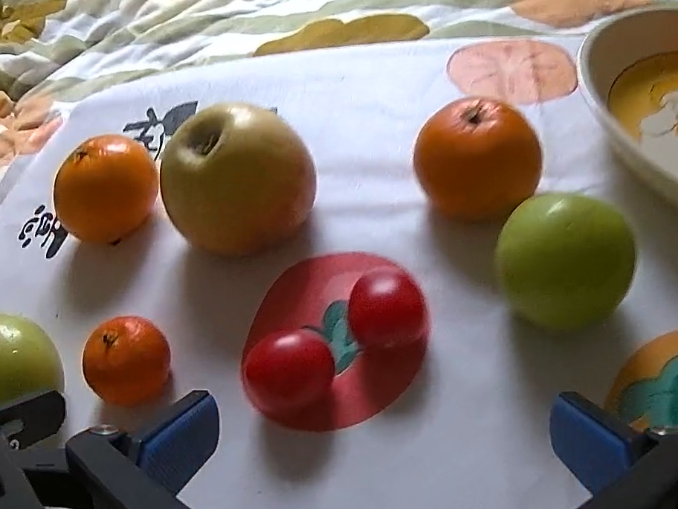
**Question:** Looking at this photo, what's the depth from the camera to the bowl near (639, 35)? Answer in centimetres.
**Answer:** 30.1 centimetres

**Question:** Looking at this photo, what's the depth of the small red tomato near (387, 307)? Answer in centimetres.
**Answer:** 20.8 centimetres

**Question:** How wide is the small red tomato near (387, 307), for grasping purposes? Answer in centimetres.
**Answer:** 3.0 centimetres

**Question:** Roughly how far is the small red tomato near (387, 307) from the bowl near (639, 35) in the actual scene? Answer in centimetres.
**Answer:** 24.6 centimetres

